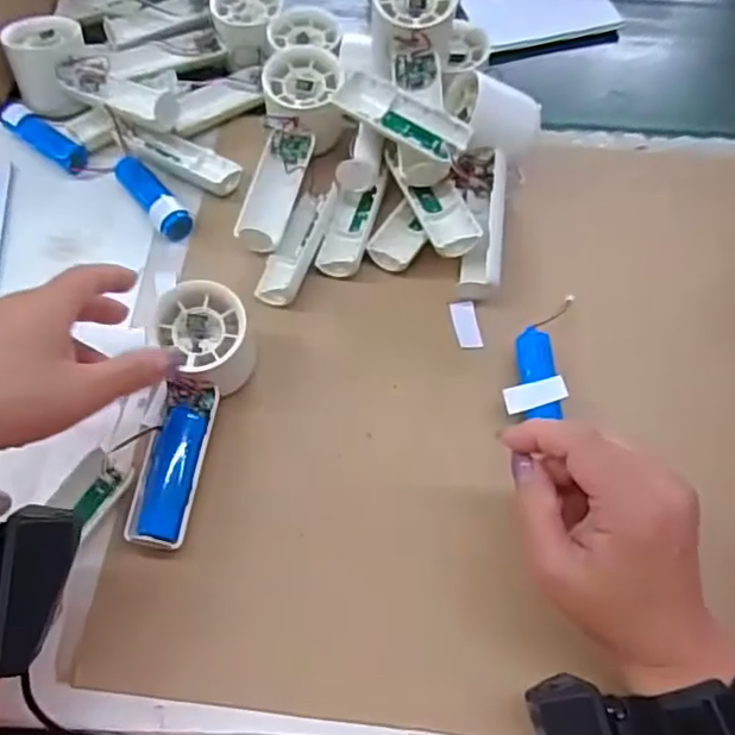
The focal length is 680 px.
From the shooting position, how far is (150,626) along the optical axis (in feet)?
1.175

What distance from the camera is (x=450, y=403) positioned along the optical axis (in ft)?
1.377

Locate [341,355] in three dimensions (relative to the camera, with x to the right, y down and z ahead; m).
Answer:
(-0.017, -0.008, 0.440)

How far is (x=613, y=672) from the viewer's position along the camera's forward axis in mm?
313

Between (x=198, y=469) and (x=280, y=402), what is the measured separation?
0.069 meters

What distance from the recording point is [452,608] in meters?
0.375

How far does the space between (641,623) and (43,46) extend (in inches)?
21.75

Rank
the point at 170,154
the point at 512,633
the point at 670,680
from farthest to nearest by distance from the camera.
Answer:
the point at 170,154 > the point at 512,633 > the point at 670,680

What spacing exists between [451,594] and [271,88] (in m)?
0.361

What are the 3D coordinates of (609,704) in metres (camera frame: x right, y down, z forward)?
(0.112, 0.157, 0.313)

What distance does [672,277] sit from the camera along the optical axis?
49.7 centimetres

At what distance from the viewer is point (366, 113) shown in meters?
0.459

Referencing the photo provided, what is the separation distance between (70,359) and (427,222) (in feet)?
0.798

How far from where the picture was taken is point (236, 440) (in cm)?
40.5

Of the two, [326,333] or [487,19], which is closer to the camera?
[326,333]

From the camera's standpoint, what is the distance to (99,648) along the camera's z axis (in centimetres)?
34.9

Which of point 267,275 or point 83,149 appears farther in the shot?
point 83,149

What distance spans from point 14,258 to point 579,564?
41.7 centimetres

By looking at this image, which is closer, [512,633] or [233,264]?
[512,633]

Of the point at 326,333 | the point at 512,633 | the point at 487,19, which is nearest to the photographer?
the point at 512,633

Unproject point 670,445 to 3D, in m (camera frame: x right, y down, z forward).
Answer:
(0.211, 0.055, 0.481)

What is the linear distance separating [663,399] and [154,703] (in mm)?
383

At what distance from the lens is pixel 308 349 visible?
0.442 m
